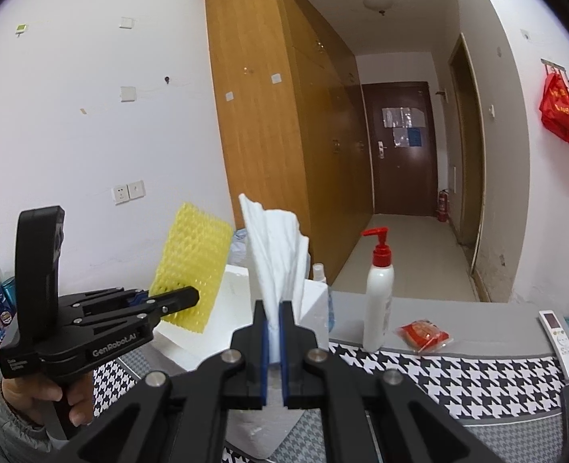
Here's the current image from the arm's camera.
| the houndstooth cloth @ (x=453, y=380) depth (from camera) | 24.7 centimeters |
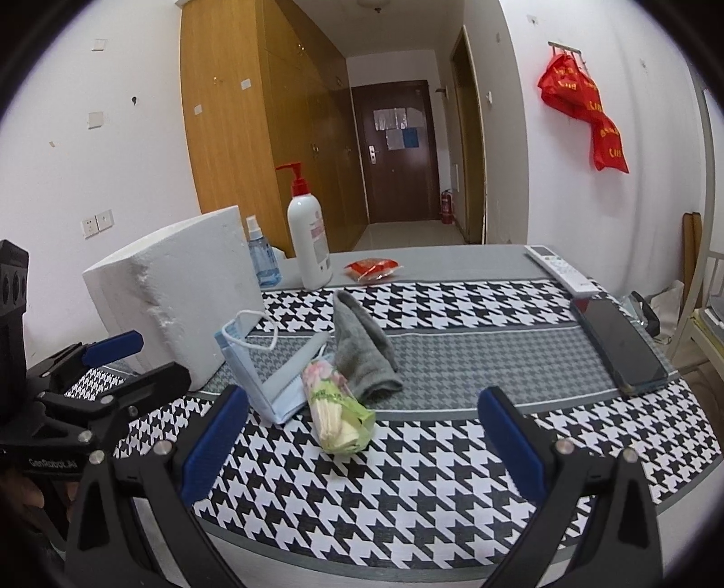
| the surface at (x=364, y=515) depth (from camera) | 14.0 centimeters |
